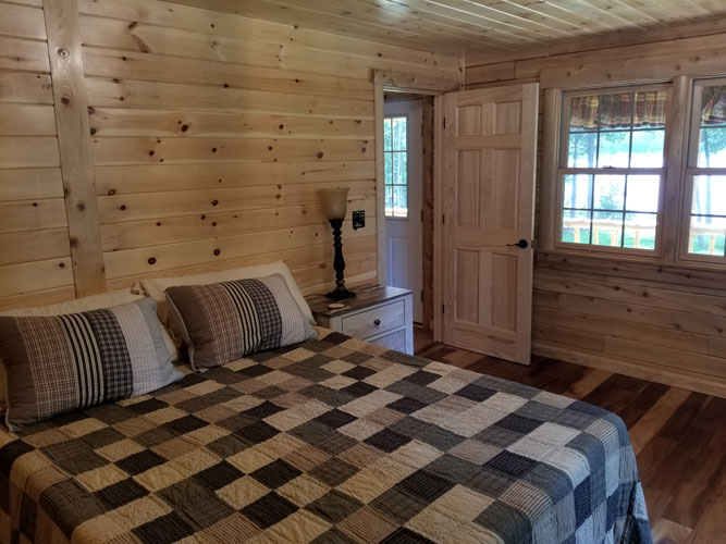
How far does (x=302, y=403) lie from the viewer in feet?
6.79

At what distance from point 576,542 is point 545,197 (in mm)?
2868

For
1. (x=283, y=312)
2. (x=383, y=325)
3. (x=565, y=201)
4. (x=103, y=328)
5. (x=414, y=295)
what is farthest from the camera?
(x=414, y=295)

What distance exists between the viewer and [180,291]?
2482 millimetres

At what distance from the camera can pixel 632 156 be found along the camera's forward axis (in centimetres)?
370

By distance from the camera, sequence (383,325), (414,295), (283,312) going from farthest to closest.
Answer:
(414,295) → (383,325) → (283,312)

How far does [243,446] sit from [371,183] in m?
2.31

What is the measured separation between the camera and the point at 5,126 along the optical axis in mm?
2217

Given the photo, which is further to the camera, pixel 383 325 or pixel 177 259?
pixel 383 325

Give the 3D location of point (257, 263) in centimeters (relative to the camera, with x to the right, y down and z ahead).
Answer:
(-58, -4, 314)

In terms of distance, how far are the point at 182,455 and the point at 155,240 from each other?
1.30 meters

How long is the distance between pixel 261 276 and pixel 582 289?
7.70 ft

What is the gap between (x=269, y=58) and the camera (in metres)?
3.05

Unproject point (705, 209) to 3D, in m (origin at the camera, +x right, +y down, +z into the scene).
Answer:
(2.09, -0.38, 3.49)

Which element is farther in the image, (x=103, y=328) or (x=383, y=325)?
(x=383, y=325)

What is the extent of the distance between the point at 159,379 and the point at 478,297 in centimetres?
268

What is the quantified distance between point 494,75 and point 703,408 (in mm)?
2616

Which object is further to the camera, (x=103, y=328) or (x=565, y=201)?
(x=565, y=201)

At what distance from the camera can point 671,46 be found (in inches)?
135

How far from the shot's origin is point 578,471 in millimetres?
1628

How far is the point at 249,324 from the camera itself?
8.22ft

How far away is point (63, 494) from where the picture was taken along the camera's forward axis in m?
1.52

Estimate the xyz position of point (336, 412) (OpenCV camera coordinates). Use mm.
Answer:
(-91, 489, 1982)
